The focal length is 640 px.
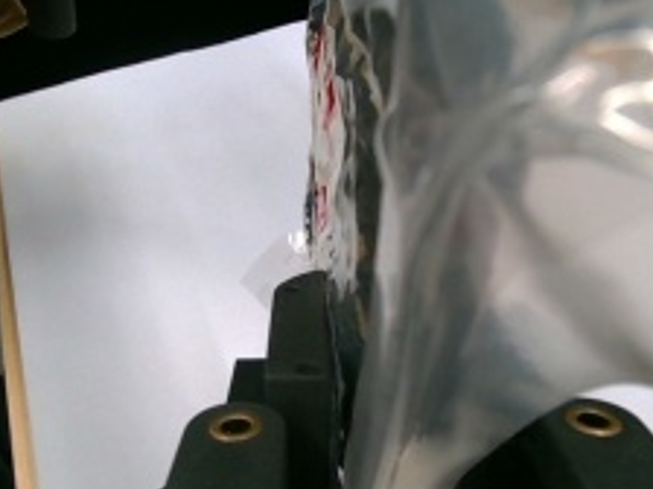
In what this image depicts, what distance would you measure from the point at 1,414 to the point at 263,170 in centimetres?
25.8

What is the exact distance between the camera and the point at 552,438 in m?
0.07

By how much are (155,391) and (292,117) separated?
260mm

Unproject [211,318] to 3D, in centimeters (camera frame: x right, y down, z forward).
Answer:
(-7.0, 4.5, 38.2)

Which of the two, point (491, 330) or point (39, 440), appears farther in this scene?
point (39, 440)

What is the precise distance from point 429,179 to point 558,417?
3.2 cm

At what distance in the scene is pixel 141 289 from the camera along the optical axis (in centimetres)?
40.3

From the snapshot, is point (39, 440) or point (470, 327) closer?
point (470, 327)

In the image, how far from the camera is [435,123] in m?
0.08

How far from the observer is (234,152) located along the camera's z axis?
49.3cm

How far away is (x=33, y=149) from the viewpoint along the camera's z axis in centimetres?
51.6

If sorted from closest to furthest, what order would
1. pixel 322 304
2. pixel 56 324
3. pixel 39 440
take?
pixel 322 304
pixel 39 440
pixel 56 324

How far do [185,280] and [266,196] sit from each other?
90 millimetres

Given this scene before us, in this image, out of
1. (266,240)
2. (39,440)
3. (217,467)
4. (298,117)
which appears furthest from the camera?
(298,117)

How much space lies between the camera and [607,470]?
2.48 inches

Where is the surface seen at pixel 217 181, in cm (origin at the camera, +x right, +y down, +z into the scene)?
(-8.1, -4.6, 47.1)

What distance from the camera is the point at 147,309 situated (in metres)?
0.39

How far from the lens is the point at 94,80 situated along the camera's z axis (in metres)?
0.58

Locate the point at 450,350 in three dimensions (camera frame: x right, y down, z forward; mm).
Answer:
(14, 12, 73)

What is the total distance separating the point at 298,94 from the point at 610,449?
1.636ft

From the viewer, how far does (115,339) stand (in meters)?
0.38
